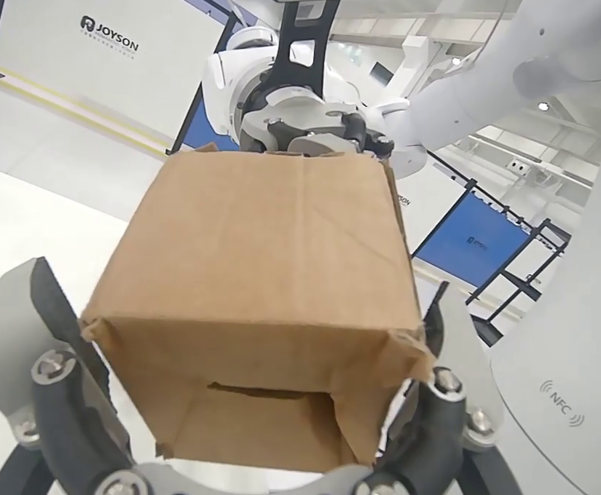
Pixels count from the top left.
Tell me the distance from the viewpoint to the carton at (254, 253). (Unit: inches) around 3.2 in
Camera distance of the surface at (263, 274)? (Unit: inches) around 3.1 in
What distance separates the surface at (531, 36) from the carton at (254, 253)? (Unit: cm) around 44.0 cm
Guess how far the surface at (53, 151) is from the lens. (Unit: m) around 1.868 m
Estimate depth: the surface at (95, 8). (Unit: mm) around 2219 mm
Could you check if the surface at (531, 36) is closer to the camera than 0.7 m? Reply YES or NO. YES
